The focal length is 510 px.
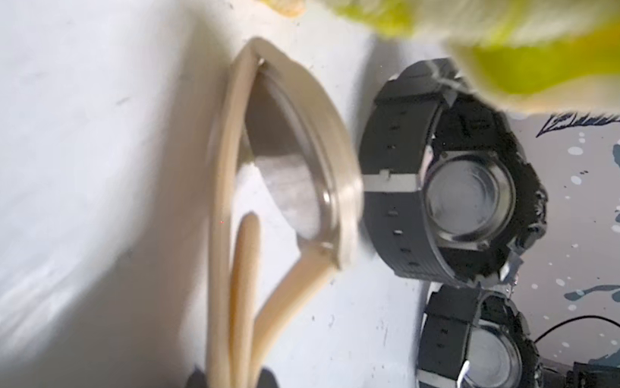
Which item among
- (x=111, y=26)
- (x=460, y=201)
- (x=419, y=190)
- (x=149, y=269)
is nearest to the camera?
(x=111, y=26)

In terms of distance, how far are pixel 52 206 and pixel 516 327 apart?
0.30 m

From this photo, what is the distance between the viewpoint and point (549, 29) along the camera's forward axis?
84 millimetres

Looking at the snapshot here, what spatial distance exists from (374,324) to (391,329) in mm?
26

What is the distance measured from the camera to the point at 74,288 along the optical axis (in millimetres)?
76

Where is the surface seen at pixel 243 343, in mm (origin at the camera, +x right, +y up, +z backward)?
(-11, -22, -85)

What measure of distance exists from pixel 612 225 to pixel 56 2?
0.82 m

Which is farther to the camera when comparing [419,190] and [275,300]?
[419,190]

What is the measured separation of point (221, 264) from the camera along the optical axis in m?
0.09

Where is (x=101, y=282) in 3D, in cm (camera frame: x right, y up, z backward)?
(-3.4, -1.3, -8.1)

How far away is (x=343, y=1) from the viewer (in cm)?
9.3

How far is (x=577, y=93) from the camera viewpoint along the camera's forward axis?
9.0 cm

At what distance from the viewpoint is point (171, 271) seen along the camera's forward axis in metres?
0.10

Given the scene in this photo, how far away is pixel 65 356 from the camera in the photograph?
0.08 metres

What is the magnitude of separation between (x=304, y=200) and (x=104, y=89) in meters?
0.04

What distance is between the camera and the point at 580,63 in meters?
0.09

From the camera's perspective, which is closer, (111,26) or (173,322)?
(111,26)

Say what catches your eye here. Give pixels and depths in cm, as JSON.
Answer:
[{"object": "beige watch strap", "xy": [246, 280], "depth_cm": 9.0}]
